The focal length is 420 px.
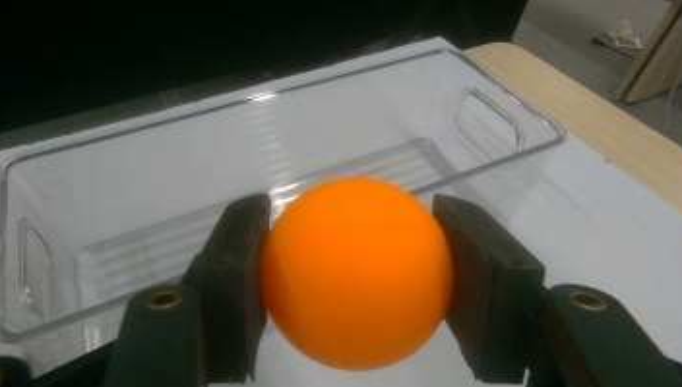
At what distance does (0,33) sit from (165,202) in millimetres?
1125

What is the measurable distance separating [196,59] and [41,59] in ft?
1.384

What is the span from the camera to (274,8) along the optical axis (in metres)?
1.316

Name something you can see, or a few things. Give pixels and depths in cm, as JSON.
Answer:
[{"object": "orange ball", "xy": [357, 271], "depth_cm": 6.7}, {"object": "bin", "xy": [272, 161], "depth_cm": 26.5}]

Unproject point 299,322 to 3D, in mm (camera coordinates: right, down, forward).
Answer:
(-7, 21, 70)

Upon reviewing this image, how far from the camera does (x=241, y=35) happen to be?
1326 mm

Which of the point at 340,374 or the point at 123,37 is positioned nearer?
the point at 340,374

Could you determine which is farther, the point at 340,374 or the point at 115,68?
the point at 115,68

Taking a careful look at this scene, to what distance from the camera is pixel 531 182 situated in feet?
0.769

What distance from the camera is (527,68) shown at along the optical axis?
1.449ft

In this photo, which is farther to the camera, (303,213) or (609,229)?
(609,229)

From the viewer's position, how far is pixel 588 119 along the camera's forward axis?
0.387 meters

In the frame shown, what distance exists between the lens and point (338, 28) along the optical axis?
1478 millimetres

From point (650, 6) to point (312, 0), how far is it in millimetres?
1815

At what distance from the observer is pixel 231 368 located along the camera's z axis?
6.5 cm

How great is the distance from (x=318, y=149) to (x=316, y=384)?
5.67 inches

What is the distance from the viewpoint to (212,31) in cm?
127.2

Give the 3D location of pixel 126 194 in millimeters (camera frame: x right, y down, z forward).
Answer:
(-119, 1, 226)
